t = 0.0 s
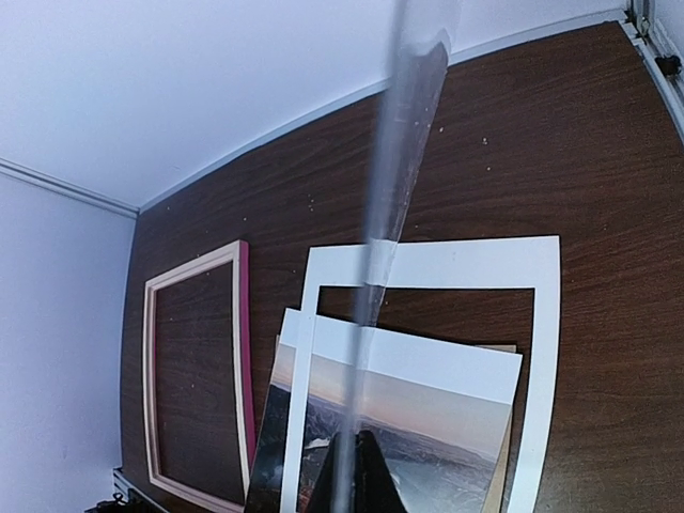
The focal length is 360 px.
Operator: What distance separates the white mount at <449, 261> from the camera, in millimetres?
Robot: roughly 368 mm
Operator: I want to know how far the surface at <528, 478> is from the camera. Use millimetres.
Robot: roughly 264 mm
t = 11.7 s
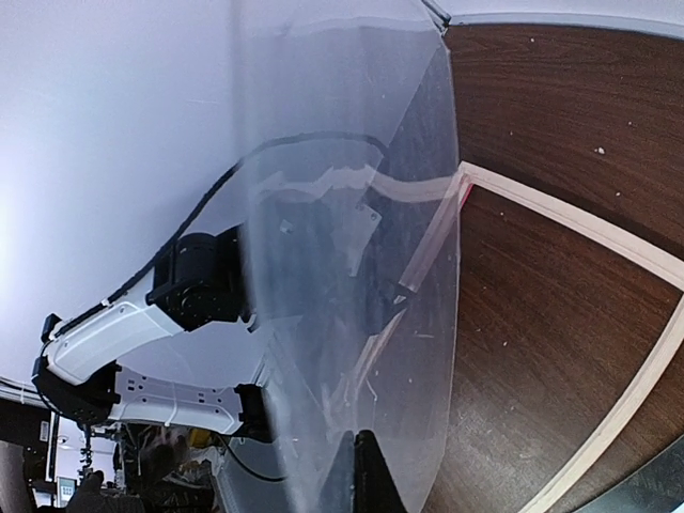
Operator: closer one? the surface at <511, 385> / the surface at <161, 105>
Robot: the surface at <511, 385>
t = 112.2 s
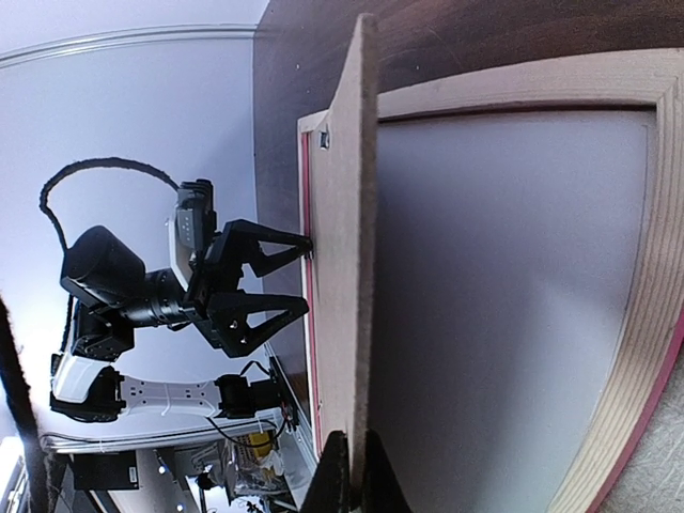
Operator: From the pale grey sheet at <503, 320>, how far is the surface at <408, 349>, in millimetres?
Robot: roughly 93 mm
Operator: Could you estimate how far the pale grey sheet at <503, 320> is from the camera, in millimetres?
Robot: roughly 148 mm
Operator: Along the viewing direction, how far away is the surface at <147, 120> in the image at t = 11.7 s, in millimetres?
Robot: roughly 469 mm
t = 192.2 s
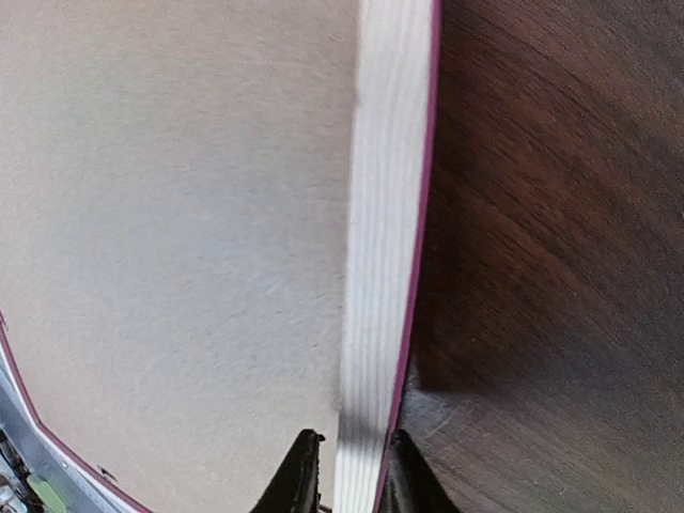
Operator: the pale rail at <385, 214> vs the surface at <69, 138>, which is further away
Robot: the surface at <69, 138>
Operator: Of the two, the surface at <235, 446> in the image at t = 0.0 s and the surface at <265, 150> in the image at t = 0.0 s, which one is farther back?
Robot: the surface at <265, 150> in the image at t = 0.0 s
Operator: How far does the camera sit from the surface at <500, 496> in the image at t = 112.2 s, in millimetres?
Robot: roughly 150 mm
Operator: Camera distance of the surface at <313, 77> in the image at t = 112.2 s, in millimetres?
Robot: roughly 342 mm
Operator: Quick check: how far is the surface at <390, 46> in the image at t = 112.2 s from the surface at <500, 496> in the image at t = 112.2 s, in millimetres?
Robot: roughly 271 mm
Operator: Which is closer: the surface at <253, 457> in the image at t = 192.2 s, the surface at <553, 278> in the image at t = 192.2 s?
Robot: the surface at <553, 278> in the image at t = 192.2 s
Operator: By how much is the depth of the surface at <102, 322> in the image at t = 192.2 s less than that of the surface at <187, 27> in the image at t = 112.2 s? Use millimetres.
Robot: 495 mm
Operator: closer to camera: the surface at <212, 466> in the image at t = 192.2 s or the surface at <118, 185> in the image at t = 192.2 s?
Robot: the surface at <118, 185> in the image at t = 192.2 s
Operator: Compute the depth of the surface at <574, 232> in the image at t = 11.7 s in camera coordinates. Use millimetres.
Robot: roughly 326 mm
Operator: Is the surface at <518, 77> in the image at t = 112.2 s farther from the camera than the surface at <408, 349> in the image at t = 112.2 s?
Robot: nope
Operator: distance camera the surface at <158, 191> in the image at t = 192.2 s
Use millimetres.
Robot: roughly 108 mm
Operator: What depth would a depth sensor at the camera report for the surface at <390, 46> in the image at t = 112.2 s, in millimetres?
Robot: roughly 204 mm
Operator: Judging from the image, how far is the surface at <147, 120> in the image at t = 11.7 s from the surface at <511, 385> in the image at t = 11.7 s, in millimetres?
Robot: roughly 602 mm
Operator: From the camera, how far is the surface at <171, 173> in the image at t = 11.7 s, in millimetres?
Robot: roughly 523 mm
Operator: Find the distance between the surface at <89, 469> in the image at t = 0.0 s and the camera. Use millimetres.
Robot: roughly 656 mm
